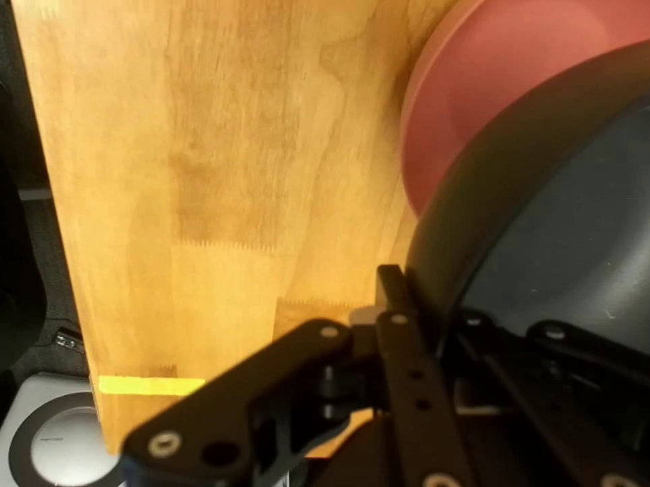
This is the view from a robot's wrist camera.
What's the distance from my viewpoint to the black bowl at (624, 237) (centimetres)? Just the number.

19.3

Report the depth difference of the spot at pixel (398, 199) with respect to the spot at pixel (589, 435). Give it in centimetres. Just the number.

26.1

Seen from the camera, which is farther off, the spot at pixel (496, 128) or the peach bowl at (455, 122)?

peach bowl at (455, 122)

